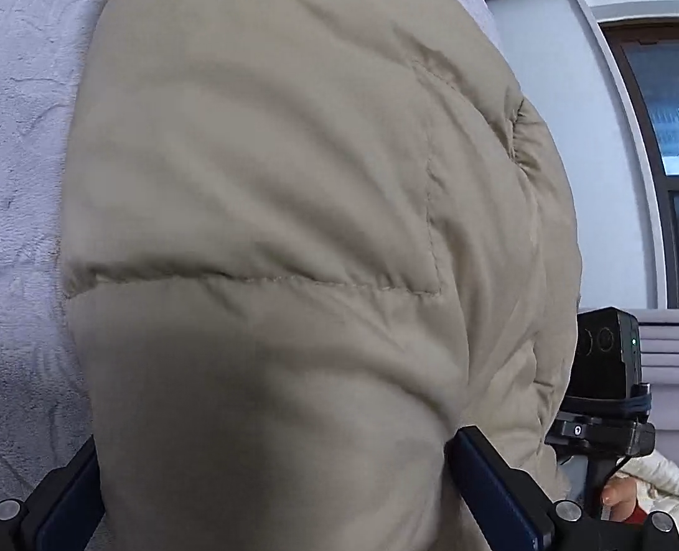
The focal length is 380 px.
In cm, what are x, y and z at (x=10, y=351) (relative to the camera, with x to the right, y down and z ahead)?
(-9.6, 2.0, 8.1)

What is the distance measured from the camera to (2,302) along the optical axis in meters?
0.080

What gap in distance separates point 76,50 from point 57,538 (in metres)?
0.128

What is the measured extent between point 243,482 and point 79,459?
48 millimetres

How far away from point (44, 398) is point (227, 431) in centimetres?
7.3

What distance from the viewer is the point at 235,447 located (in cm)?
6.4

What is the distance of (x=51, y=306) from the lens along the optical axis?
0.093m

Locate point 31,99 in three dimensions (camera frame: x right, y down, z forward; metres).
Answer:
(-0.081, -0.052, 0.072)

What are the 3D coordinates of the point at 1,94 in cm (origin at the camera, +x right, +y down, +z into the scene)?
(-8.7, -5.4, 6.4)

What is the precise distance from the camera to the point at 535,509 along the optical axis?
2.60 inches

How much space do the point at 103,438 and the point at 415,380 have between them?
2.76 inches

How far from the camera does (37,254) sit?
90mm

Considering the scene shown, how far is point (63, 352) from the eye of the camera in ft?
0.309

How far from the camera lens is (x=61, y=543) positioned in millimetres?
49

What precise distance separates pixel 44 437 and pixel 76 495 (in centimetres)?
3.7

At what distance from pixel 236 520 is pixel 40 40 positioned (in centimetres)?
13.6

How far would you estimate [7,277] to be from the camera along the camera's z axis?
3.24 inches

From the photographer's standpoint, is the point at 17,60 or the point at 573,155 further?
the point at 573,155

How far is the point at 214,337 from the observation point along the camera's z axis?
6.4 centimetres
